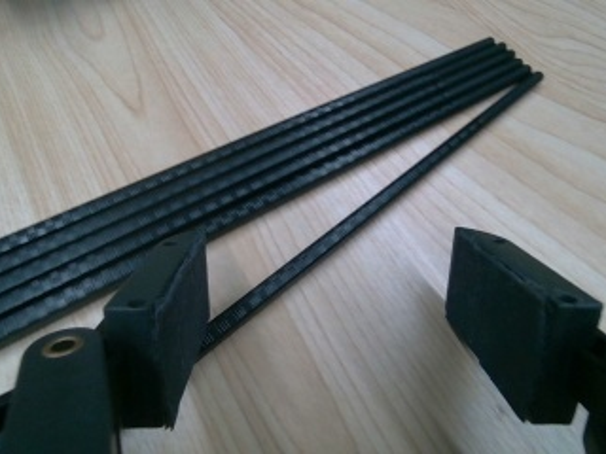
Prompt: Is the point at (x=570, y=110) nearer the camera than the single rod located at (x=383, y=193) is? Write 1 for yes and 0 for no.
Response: 0

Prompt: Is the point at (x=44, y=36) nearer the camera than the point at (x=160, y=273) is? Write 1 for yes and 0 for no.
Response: 0

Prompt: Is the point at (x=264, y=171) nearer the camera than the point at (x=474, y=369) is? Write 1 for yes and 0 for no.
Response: 0

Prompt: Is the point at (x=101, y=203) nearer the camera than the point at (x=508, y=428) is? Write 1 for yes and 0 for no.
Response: 0

